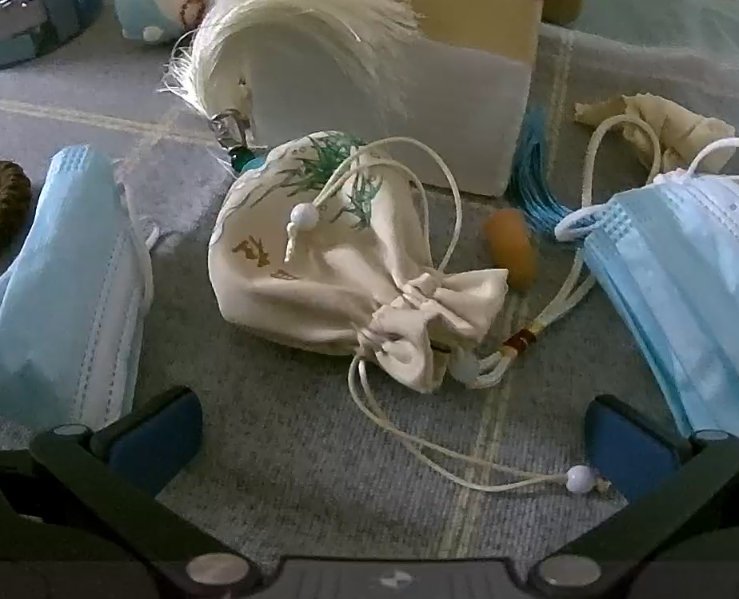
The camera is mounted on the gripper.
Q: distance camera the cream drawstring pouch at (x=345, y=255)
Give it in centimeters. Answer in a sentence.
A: Seen from the camera, the cream drawstring pouch at (x=345, y=255) lies at a depth of 15.7 centimeters.
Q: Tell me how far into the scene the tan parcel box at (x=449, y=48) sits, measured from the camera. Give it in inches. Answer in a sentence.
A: The distance from the camera to the tan parcel box at (x=449, y=48) is 6.5 inches.
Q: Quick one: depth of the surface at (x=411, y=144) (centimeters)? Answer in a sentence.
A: Relative to the camera, the surface at (x=411, y=144) sits at a depth of 19.5 centimeters.
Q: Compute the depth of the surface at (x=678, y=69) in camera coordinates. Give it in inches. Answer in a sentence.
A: Seen from the camera, the surface at (x=678, y=69) lies at a depth of 10.2 inches.
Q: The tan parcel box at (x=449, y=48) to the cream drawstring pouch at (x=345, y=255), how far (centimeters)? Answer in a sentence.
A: The real-world distance between the tan parcel box at (x=449, y=48) and the cream drawstring pouch at (x=345, y=255) is approximately 7.0 centimeters.
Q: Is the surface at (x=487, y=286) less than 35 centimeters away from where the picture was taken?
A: yes
